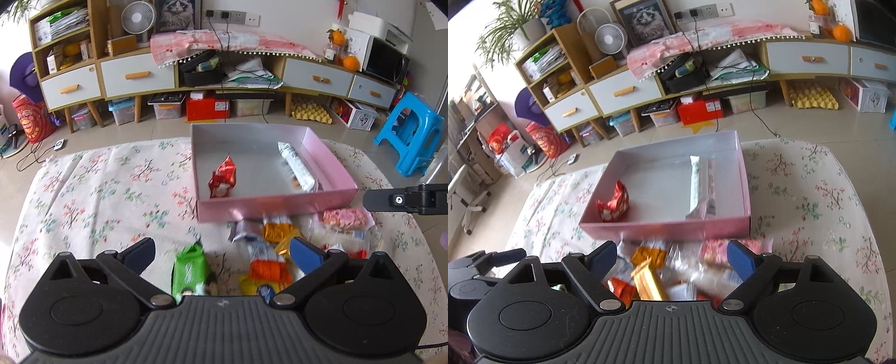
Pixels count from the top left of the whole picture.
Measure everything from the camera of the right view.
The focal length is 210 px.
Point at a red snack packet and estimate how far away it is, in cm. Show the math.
Position in the image: (613, 203)
Edge pixels: (601, 218), (627, 191)
Size in the image = sqrt((627 - 601)^2 + (218 - 191)^2) = 37 px
True size: about 6.2 cm
Distance = focal length * true size / size in the image = 210 * 6.2 / 37 = 35.2 cm
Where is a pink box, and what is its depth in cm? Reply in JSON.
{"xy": [666, 225], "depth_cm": 25.9}
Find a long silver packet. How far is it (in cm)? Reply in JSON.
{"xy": [701, 190], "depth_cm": 29.6}
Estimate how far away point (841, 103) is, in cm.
82.8
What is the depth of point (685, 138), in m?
0.385
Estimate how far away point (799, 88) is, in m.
0.931
